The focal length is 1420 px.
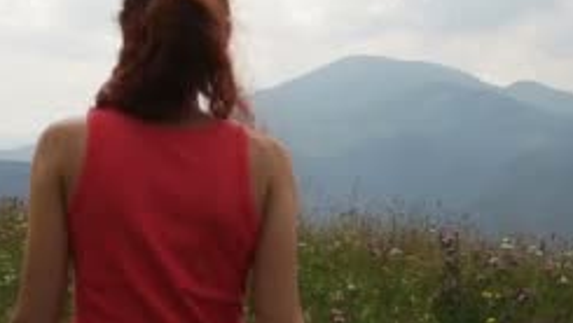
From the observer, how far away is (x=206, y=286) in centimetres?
328

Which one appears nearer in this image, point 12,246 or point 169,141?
point 169,141

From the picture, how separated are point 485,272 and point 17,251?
4135mm

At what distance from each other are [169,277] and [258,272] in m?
0.29

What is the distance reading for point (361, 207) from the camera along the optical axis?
16.2 metres

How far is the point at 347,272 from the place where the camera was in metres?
12.1

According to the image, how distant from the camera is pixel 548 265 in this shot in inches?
485

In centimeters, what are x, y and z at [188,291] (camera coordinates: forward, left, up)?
(325, 23, -30)

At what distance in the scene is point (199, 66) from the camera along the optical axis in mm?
3350

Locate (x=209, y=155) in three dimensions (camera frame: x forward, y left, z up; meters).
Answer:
(3.31, 0.18, 0.01)

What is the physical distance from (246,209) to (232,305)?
0.76 feet

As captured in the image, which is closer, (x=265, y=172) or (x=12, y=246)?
(x=265, y=172)

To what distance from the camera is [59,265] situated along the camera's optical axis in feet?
10.9

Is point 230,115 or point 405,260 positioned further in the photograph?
point 405,260

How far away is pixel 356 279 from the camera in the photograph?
1191cm

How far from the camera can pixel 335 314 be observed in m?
10.4

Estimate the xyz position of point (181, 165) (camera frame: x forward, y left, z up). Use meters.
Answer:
(3.28, 0.24, -0.01)

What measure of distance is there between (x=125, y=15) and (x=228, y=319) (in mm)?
788

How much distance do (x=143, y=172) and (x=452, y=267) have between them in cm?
839

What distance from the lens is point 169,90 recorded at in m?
3.32

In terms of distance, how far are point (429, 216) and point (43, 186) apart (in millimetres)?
11984
